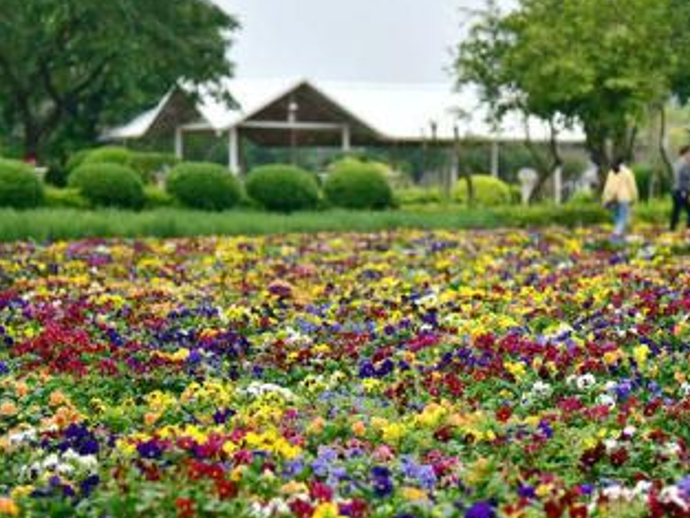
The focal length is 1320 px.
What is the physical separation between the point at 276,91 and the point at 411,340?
36852mm

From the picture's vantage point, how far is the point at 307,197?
27930 mm

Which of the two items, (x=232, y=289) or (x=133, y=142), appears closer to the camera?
(x=232, y=289)

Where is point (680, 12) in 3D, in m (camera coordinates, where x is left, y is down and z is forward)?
(-8.98, -6.63, 35.13)

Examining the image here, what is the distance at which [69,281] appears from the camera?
12.4m

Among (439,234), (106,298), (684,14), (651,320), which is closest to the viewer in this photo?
(651,320)

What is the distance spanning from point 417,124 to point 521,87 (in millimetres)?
14432

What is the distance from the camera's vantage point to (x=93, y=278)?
12717mm

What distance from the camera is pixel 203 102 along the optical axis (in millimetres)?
47578

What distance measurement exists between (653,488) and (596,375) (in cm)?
246

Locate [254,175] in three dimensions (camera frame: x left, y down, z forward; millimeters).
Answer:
(1878, -1747, 27977)

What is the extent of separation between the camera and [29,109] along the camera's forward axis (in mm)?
48217

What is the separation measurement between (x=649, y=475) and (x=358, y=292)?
6423 millimetres

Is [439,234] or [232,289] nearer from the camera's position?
[232,289]

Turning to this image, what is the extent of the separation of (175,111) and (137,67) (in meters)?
3.78

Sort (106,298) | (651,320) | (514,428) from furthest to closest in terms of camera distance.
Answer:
(106,298), (651,320), (514,428)

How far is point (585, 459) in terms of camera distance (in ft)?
16.0

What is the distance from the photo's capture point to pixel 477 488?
4.56 meters

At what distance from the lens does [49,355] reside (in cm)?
775

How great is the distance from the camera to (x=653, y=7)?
30.7 metres

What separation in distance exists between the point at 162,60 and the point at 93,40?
258 cm

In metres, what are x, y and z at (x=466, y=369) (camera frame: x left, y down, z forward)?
(-0.65, 0.59, 7.08)
